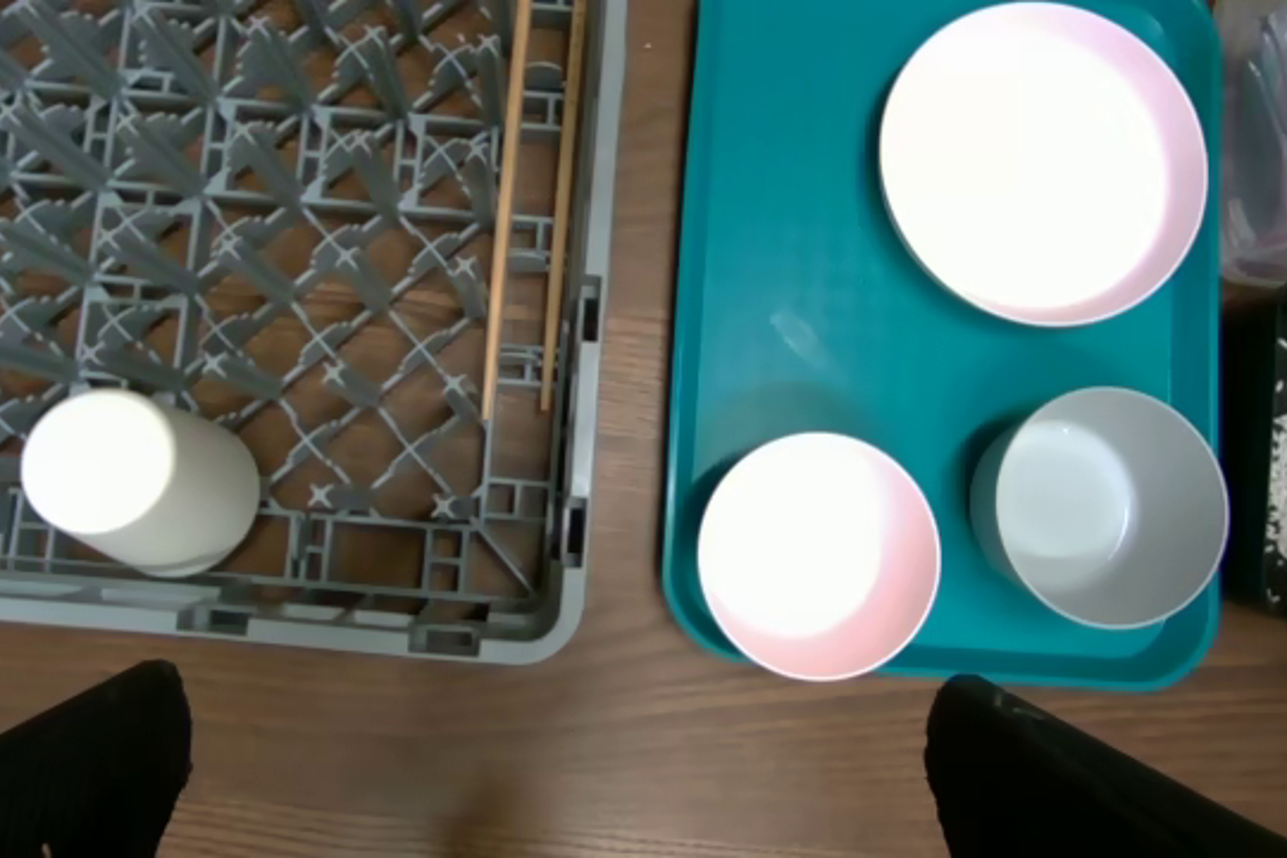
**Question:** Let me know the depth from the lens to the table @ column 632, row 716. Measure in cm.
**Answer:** It's 41.4 cm away.

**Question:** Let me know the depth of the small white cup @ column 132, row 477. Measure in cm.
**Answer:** It's 28.8 cm away.

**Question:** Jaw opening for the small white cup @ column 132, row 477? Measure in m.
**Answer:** I'd estimate 0.066 m.

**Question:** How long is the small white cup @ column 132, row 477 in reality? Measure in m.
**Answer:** It measures roughly 0.097 m.

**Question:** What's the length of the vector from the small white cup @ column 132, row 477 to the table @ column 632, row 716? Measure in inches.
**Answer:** I get 10.7 in.

